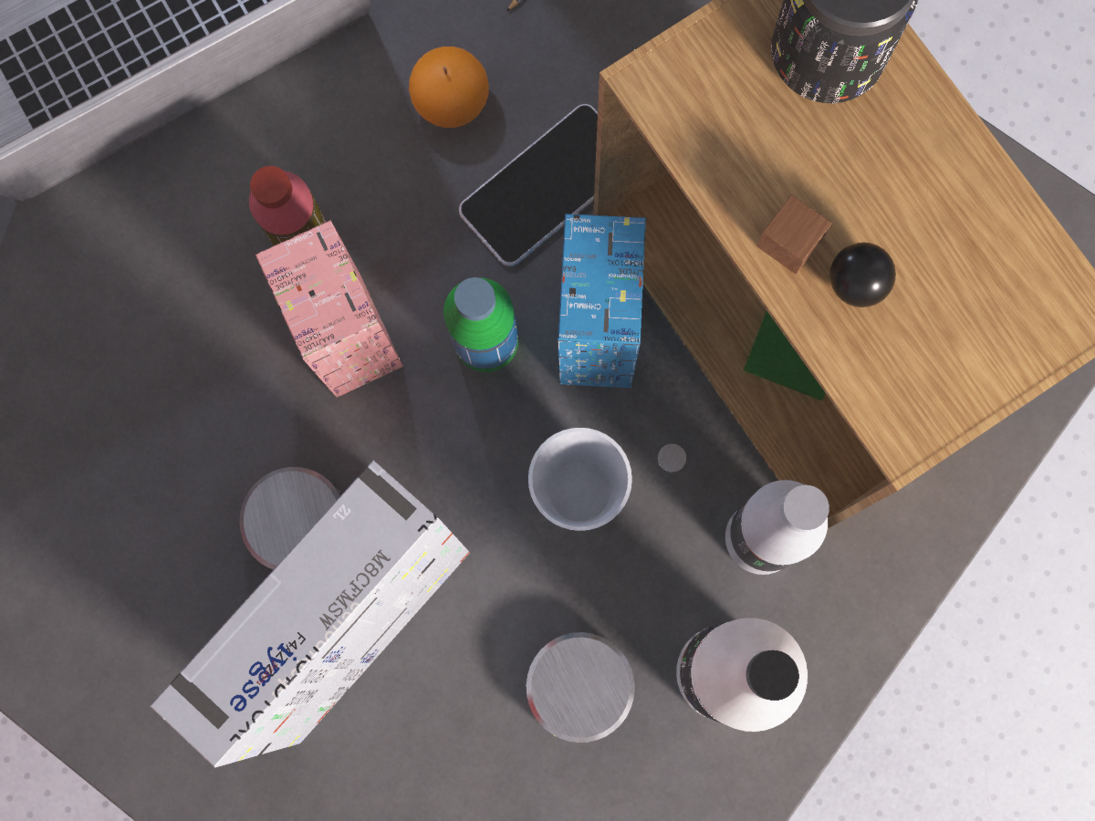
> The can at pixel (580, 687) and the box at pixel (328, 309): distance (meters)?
0.35 m
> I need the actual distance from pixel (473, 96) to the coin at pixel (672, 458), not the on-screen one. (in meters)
0.34 m
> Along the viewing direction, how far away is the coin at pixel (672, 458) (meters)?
1.21 m
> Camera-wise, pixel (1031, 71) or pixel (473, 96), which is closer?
pixel (473, 96)
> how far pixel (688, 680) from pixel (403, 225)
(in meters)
0.46 m
